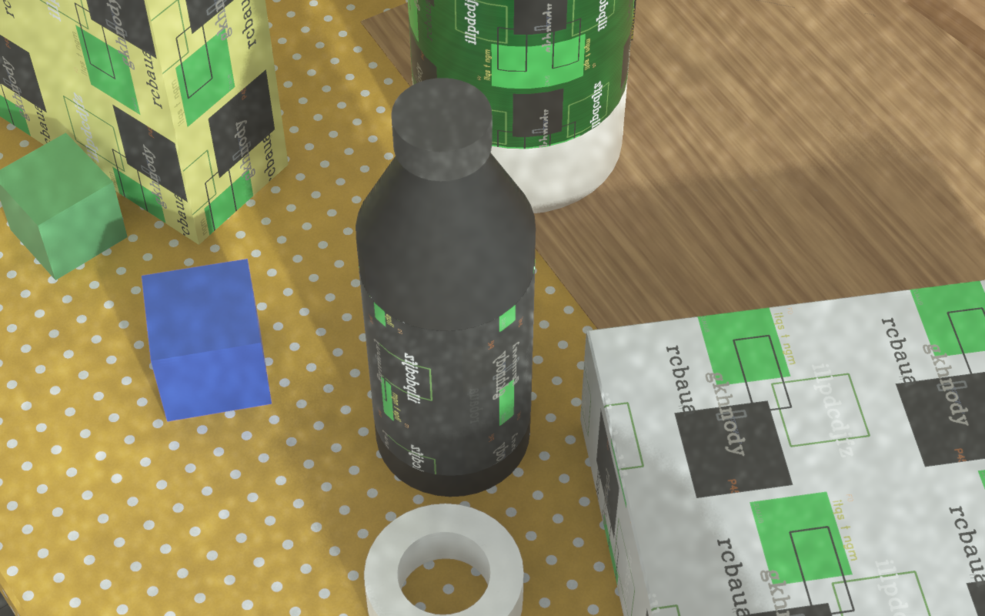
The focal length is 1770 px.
(1) how much deeper in the frame is the spot at (x=109, y=198) than the bottle at (x=448, y=296)
1: 0.147 m 2: 0.074 m
Solution: 1: 0.147 m
(2) Between the spot at (x=395, y=113) and the spot at (x=318, y=158), how much farther out is the latter?
1: 0.220 m 2: 0.109 m
Solution: 1: 0.220 m
(3) How long would a straight line from the cube at (x=61, y=205) to the bottle at (x=448, y=296) be?
1: 0.208 m 2: 0.134 m
Solution: 1: 0.208 m
(4) Estimate, in the real 3D scene, the distance from the spot at (x=894, y=452) to the spot at (x=266, y=403).
1: 0.384 m 2: 0.235 m
Solution: 2: 0.235 m
(5) Does the camera see the spot at (x=894, y=452) at a greater distance than the cube at (x=61, y=205)?
1: No 2: Yes
Solution: 1: No
(6) How far does the spot at (x=395, y=113) sit from the spot at (x=591, y=476)?
1: 0.089 m 2: 0.185 m
Solution: 2: 0.185 m
